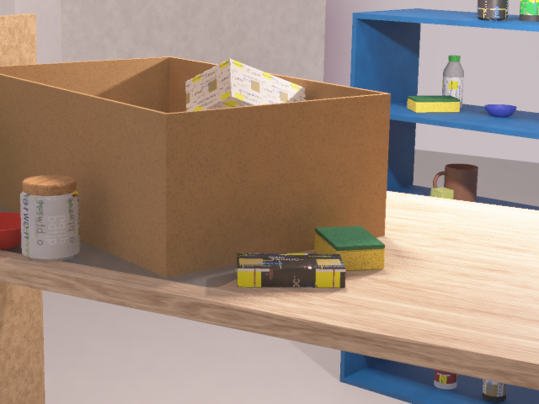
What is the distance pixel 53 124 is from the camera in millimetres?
1775

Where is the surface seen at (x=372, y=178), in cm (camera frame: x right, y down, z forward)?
(15.5, -3.6, 177.6)

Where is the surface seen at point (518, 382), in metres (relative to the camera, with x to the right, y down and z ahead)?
(0.273, 0.198, 1.295)

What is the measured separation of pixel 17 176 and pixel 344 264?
0.619 meters

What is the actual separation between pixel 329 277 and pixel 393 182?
1.604 meters

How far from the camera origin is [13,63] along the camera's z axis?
242.1cm

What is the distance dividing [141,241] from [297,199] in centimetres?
23.6

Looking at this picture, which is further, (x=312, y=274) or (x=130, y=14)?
(x=130, y=14)

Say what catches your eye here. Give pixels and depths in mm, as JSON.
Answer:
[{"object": "jar", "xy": [50, 218], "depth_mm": 1616}]

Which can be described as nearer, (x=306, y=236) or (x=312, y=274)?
(x=312, y=274)

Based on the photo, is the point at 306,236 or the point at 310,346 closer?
the point at 306,236

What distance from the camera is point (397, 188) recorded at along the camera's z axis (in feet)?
10.291

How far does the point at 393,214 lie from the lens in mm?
1959

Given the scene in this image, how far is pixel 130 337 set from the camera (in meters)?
3.388

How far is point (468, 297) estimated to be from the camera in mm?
1514

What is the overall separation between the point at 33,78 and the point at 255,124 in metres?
0.595

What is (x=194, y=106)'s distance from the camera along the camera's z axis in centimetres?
181.6

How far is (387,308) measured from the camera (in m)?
1.463
